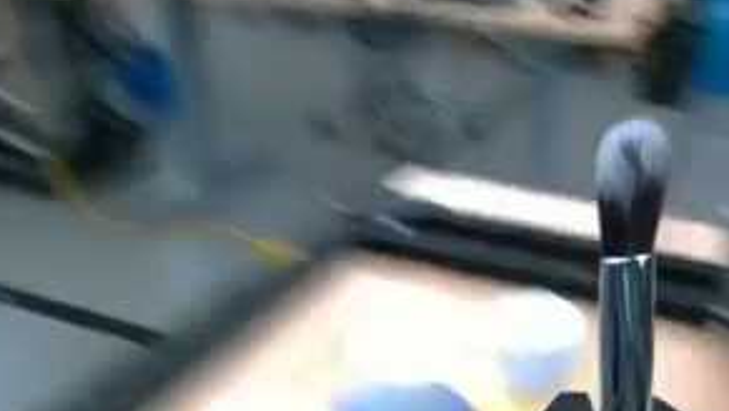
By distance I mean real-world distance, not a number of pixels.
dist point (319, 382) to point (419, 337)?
0.08 metres
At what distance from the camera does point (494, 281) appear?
About 0.64 metres.
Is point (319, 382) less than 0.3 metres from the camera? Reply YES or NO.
NO
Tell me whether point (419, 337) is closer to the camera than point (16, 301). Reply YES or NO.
YES
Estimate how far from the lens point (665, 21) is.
I'd estimate 1.93 metres.
